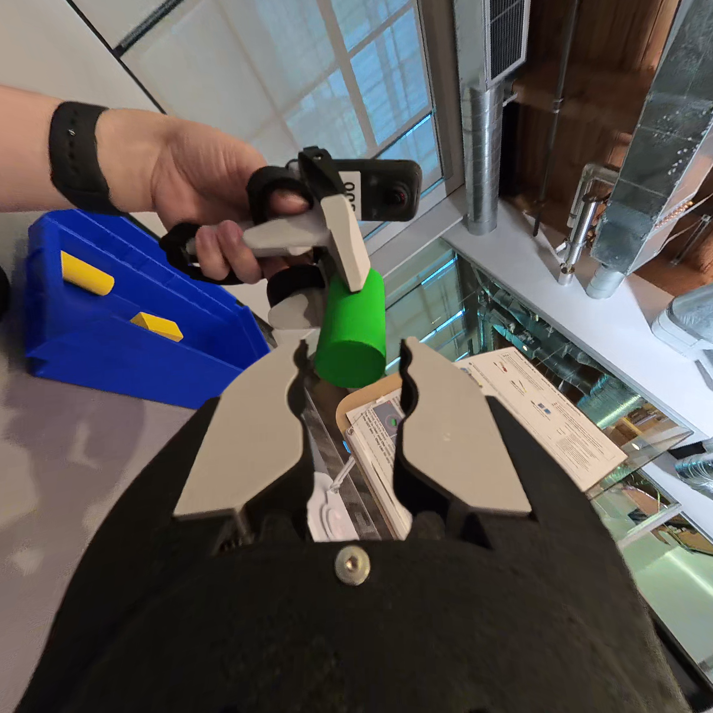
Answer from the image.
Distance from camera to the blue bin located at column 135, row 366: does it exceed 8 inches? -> yes
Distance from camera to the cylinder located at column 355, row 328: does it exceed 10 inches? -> no
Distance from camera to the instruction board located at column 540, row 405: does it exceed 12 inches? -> yes
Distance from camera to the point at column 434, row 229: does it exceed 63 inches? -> yes
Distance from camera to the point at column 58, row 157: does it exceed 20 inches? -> no
